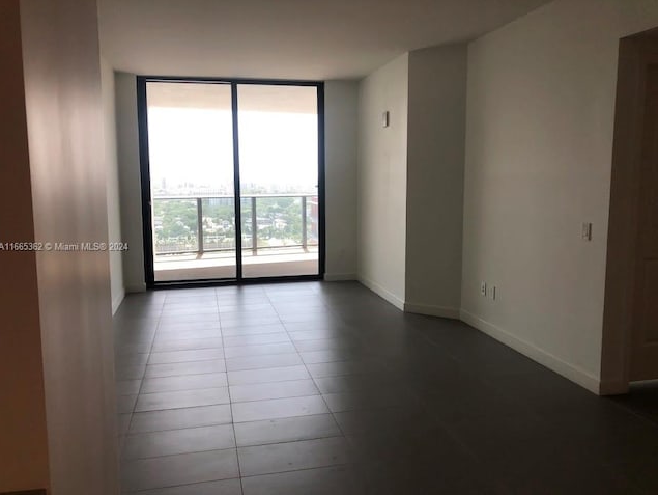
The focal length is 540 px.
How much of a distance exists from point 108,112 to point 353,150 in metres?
3.04

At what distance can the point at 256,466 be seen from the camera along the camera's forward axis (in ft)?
8.60

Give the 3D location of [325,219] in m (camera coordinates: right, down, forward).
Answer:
(-0.04, -0.37, 7.20)

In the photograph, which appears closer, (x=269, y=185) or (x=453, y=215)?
(x=453, y=215)

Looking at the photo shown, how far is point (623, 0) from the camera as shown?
315 centimetres

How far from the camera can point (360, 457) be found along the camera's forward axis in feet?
8.87

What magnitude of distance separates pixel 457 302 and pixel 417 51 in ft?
8.11

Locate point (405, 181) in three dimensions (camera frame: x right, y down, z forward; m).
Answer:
(0.77, -0.66, 5.39)

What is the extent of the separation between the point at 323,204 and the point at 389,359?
341 cm

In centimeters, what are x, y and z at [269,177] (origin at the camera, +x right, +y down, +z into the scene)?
(-80, -94, 725)

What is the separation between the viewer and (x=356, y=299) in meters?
6.22

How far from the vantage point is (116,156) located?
20.7ft

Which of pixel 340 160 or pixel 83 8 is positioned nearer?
pixel 83 8

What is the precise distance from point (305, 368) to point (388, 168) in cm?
283

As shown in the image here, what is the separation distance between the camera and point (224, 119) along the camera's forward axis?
6.95 metres

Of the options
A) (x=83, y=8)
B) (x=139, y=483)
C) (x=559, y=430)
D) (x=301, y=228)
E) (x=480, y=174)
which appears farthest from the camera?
(x=301, y=228)

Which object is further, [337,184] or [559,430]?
[337,184]

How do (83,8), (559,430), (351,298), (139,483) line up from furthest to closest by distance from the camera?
1. (351,298)
2. (559,430)
3. (139,483)
4. (83,8)

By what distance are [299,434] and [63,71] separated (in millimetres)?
2281

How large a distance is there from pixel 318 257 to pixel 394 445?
471 centimetres

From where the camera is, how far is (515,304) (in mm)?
4393

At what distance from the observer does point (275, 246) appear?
7.62 metres

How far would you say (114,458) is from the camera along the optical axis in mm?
1890
